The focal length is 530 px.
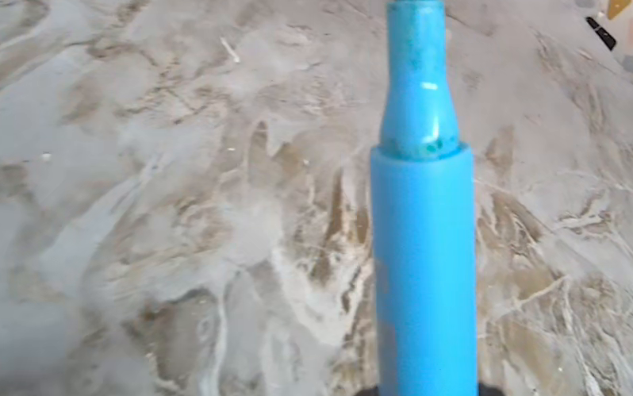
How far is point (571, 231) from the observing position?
374 mm

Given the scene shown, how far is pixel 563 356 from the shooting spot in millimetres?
313

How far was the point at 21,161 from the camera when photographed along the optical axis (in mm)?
244

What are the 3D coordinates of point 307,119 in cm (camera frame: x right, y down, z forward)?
(-0.3, -4.3, 31.8)

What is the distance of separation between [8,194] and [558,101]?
1.357 feet

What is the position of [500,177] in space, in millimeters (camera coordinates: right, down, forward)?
(132, -13, 368)

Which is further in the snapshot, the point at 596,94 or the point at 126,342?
the point at 596,94

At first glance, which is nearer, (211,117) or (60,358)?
(60,358)

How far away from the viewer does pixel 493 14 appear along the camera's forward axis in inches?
19.21

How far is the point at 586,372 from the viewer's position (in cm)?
31.5

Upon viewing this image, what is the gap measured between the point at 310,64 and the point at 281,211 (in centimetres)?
10.4

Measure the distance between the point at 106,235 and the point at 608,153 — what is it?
0.413m

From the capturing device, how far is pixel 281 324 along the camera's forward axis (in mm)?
254

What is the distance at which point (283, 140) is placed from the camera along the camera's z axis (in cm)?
30.4

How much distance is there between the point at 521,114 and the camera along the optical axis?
0.421m

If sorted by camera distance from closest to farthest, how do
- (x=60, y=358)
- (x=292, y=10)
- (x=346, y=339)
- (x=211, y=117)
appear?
1. (x=60, y=358)
2. (x=346, y=339)
3. (x=211, y=117)
4. (x=292, y=10)

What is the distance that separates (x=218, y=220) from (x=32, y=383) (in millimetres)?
86

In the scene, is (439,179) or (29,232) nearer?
(439,179)

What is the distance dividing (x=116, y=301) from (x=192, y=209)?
0.048 m

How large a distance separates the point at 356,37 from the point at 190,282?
0.202 metres

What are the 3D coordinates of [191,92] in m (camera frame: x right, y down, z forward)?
(-0.061, -0.052, 0.293)

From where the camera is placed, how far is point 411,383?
0.234ft

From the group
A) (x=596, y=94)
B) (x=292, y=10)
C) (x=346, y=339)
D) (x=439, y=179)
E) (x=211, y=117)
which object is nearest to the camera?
(x=439, y=179)
